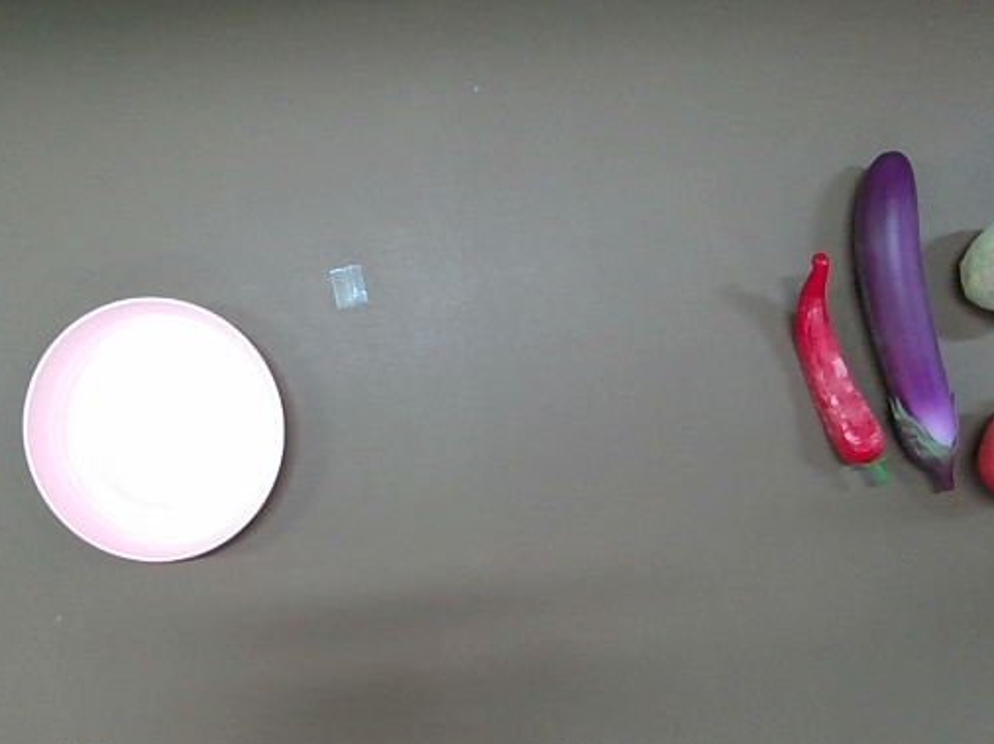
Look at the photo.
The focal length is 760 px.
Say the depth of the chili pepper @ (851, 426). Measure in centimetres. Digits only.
55.4
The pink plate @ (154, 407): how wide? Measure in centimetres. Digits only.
19.7
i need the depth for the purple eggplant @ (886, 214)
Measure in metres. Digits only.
0.535
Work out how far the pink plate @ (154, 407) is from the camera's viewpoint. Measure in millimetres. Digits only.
585
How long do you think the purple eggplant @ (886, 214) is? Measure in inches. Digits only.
9.3
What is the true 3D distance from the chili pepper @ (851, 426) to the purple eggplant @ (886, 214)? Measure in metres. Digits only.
0.151
